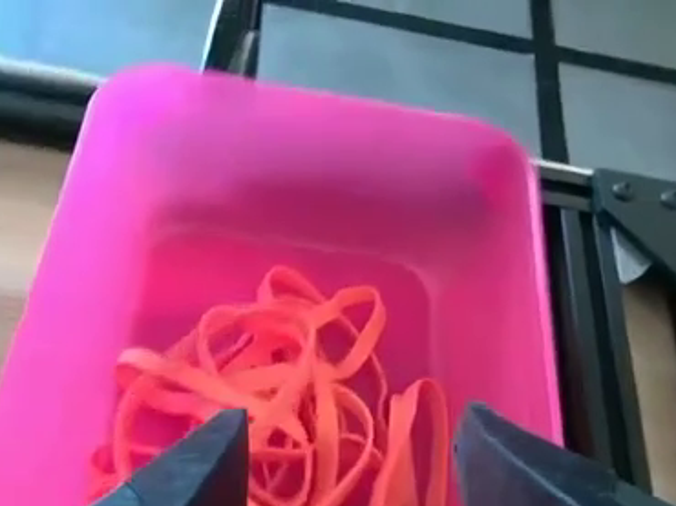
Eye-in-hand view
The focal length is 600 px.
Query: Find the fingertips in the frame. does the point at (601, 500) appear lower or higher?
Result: Lower
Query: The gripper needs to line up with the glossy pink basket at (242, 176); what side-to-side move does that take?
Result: Left: 31 millimeters
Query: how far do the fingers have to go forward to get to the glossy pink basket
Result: 103 millimeters
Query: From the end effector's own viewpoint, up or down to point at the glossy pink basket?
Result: Up
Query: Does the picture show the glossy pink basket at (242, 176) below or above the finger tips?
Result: Above
